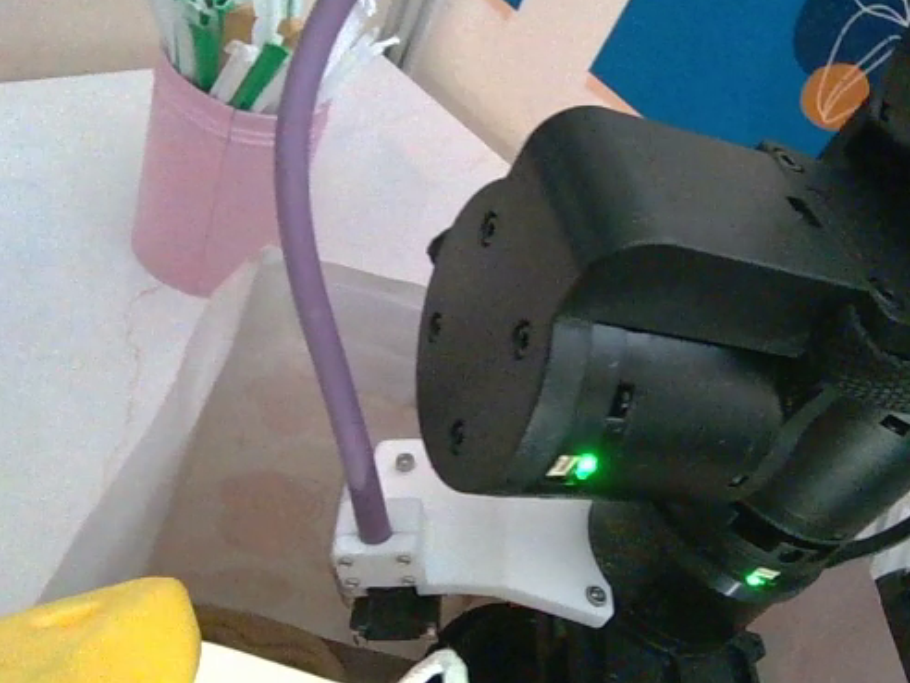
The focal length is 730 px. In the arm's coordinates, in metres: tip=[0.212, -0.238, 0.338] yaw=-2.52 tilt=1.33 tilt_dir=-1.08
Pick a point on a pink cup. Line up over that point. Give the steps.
Pink cup: pixel (208, 198)
Where the gripper would land: below the picture
Error right in the picture: about -0.130 m
Error up in the picture: about 0.354 m
Picture right, in the arm's axes = (cos(yaw), sin(yaw)) = (cos(-2.52), sin(-2.52)) = (-0.813, -0.582)
Picture up, in the arm's axes = (-sin(yaw), cos(yaw)) = (0.582, -0.813)
Move = error right * picture right + error up * picture up = -0.130 * (-0.813, -0.582) + 0.354 * (0.582, -0.813) = (0.312, -0.212) m
Target = tip + move = (0.212, -0.238) + (0.312, -0.212) = (0.524, -0.450) m
Distance to move = sqrt(0.312^2 + (-0.212)^2) = 0.377 m
Lined up before moving (within 0.02 m)? 0.377 >= 0.02, so no
